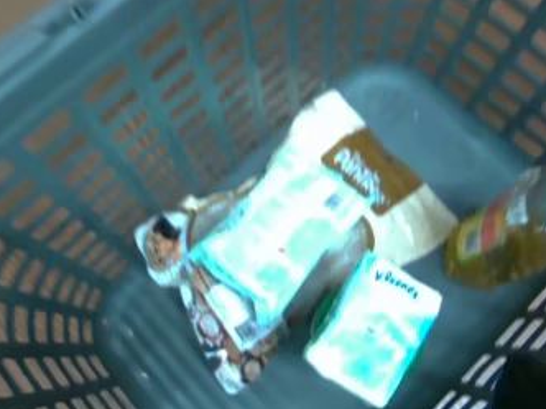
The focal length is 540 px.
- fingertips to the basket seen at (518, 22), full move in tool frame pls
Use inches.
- Right: 7.7 inches, up: 0.6 inches, forward: 11.8 inches
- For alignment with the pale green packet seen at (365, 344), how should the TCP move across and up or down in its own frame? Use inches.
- Right: 3.1 inches, down: 5.5 inches
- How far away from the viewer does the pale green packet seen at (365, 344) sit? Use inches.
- 11.8 inches
